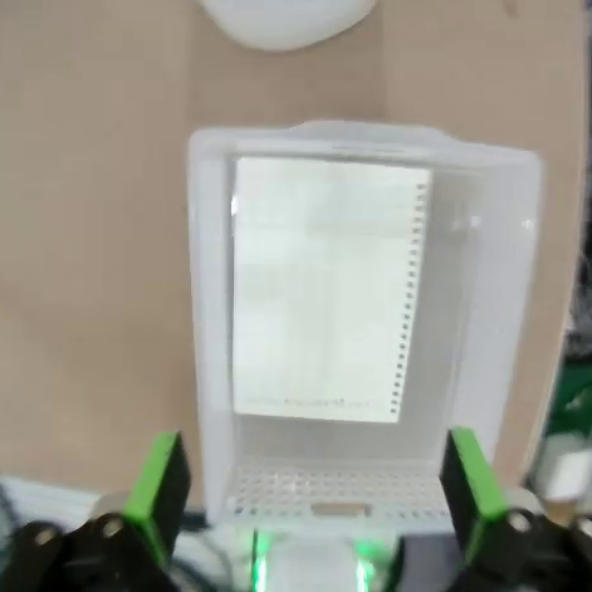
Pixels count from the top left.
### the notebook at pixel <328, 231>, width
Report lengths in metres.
0.140 m.

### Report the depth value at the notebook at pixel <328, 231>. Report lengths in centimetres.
33.2 cm.

